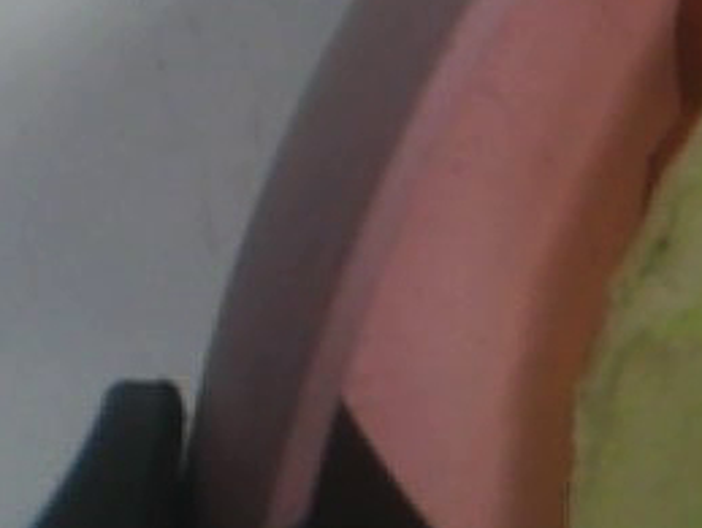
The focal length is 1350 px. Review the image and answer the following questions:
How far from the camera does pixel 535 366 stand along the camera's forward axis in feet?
0.49

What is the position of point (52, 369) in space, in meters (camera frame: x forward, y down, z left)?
(0.278, 0.022, 0.061)

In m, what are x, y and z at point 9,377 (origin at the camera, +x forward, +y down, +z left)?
(0.272, 0.023, 0.069)

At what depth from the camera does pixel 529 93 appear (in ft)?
0.46

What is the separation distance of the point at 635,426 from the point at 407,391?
0.03 m

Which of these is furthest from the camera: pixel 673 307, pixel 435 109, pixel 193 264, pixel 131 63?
pixel 193 264

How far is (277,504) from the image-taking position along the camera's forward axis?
0.10 m

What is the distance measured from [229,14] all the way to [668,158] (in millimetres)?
151

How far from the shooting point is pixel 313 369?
0.10 m

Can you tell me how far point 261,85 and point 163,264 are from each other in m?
0.04

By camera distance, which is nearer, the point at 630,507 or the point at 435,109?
the point at 435,109

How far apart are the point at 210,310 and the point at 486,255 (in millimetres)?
161

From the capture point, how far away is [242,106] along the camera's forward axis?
29.0 cm

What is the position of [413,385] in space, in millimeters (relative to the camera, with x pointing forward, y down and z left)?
(141, 12, -6)

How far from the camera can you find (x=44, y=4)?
0.26m

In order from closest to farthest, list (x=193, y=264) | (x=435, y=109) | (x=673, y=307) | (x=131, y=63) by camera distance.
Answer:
(x=435, y=109)
(x=673, y=307)
(x=131, y=63)
(x=193, y=264)

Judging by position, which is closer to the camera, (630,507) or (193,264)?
(630,507)

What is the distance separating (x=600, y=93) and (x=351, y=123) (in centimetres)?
5.2

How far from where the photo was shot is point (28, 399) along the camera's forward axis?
0.28 meters

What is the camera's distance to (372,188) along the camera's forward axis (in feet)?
0.32

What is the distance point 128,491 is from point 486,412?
61 millimetres

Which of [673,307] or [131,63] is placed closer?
[673,307]

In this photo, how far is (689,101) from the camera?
5.98 inches
